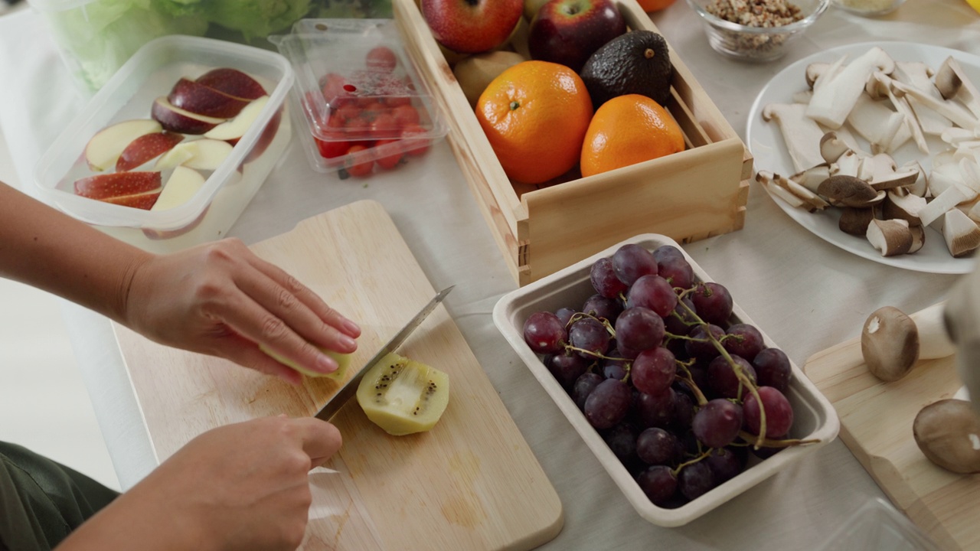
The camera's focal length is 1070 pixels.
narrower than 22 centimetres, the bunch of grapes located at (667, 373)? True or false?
True.
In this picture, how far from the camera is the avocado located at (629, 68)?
74.5 centimetres.
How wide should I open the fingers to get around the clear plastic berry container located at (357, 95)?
10.4 centimetres.
